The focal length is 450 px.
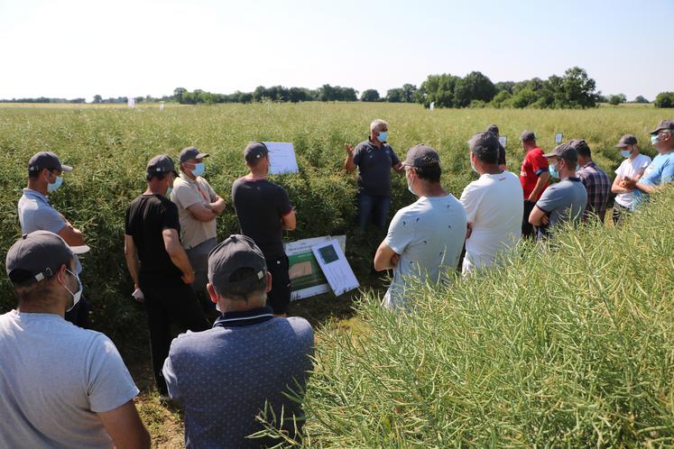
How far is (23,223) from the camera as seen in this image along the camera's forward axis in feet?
11.2

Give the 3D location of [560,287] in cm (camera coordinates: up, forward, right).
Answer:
(-15, 108, 54)

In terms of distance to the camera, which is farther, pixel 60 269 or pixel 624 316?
pixel 60 269

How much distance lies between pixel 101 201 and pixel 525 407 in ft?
16.0

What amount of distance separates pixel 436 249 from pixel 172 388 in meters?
1.66

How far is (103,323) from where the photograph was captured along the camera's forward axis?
452cm

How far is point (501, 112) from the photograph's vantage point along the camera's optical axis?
21.6 meters

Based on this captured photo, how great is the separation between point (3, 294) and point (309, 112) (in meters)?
8.49

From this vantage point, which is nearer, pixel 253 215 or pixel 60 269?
pixel 60 269

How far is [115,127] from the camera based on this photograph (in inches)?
269

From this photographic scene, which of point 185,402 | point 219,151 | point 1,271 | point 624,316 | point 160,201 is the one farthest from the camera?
point 219,151

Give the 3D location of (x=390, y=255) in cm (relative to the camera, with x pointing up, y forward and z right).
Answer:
(-19, 278, 33)

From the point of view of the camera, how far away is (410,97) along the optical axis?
65.1m

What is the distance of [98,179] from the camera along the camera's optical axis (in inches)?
197

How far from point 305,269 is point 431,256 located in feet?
11.6

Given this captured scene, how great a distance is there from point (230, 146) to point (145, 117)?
2.86 metres

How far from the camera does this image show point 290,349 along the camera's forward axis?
1.62 meters

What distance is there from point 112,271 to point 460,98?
2627 inches

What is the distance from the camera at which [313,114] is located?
10898 millimetres

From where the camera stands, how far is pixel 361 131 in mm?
8852

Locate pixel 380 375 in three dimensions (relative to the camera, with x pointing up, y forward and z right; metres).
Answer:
(-0.35, 1.04, 0.10)

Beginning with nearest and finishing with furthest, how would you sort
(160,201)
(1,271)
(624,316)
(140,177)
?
(624,316), (160,201), (1,271), (140,177)

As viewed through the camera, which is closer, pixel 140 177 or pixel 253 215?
pixel 253 215
